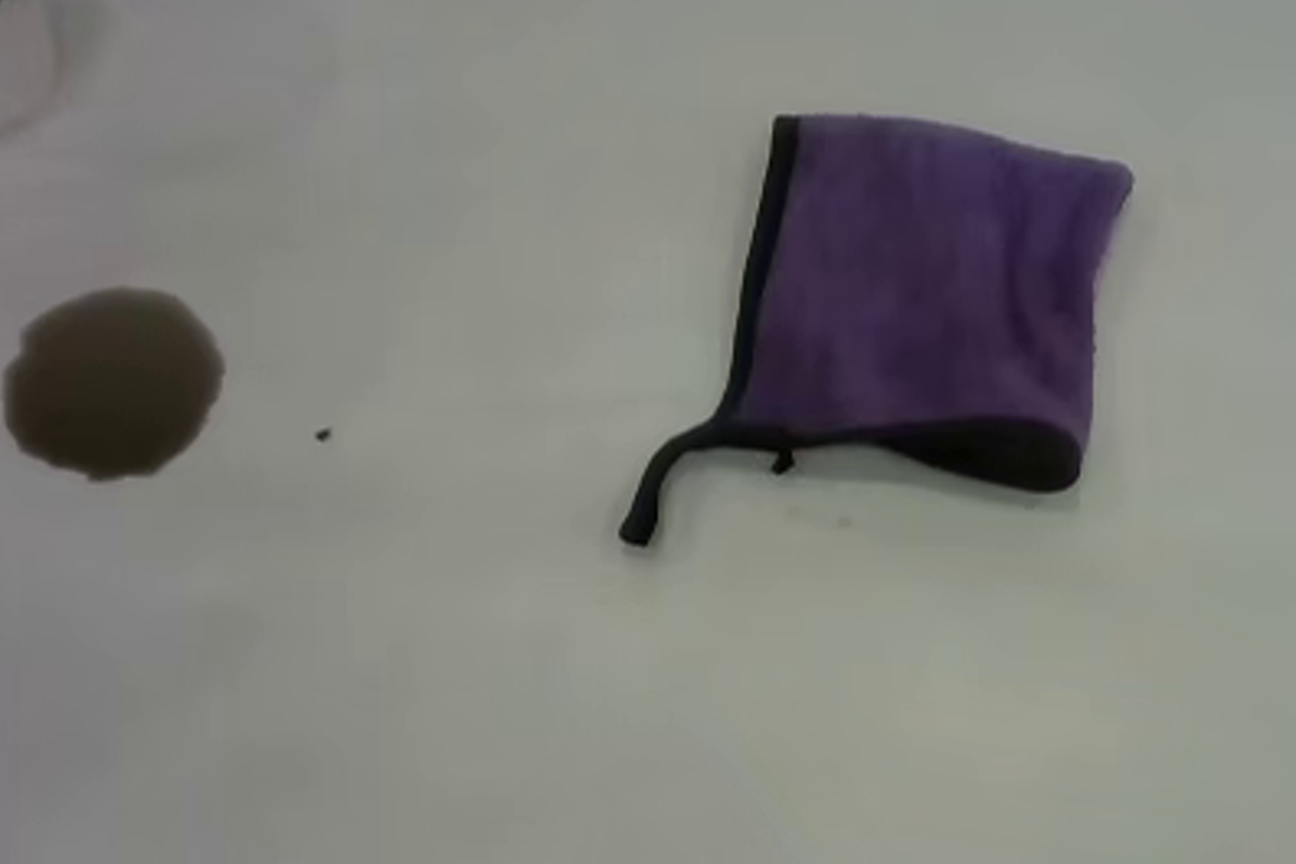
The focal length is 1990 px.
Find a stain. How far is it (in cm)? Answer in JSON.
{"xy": [109, 378], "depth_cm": 57.3}
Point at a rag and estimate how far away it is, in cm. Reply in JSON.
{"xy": [927, 302], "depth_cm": 57.9}
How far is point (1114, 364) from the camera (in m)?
0.585
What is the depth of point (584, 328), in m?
0.586
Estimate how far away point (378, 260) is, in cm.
59.6
